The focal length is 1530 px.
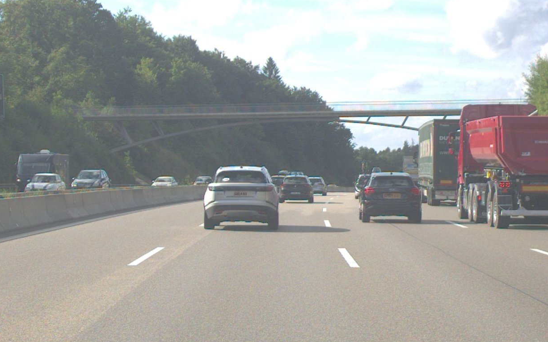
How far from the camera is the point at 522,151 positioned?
1522 inches

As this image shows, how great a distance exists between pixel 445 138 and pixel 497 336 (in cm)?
5455

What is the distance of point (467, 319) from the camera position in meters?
15.6

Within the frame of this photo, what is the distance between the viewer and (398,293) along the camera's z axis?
62.6 ft

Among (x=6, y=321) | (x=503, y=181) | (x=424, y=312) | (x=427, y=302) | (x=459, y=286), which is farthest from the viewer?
(x=503, y=181)

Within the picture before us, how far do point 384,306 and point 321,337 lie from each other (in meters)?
3.29

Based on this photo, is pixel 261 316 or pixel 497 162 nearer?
pixel 261 316

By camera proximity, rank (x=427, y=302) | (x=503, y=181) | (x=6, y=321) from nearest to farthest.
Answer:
(x=6, y=321) → (x=427, y=302) → (x=503, y=181)

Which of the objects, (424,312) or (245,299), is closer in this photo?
(424,312)

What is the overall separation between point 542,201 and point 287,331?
26.2 m

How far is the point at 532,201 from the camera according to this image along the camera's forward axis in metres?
40.0

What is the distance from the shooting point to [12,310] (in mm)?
16361

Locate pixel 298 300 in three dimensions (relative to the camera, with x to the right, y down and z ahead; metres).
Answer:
(0.29, 1.51, 17.91)

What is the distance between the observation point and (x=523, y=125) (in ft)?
128

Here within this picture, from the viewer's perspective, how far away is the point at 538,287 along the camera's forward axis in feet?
66.6

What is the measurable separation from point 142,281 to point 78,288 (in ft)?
4.28

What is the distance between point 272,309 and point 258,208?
2081 centimetres

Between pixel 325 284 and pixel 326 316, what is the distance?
4526 mm

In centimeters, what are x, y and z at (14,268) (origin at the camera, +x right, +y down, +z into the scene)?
(-392, 147, 2318)

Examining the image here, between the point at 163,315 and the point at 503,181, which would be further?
the point at 503,181

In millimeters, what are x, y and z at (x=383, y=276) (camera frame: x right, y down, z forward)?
(1568, 1500, 21892)

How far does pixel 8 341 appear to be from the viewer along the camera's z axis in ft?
44.2

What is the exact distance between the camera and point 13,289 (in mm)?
19156
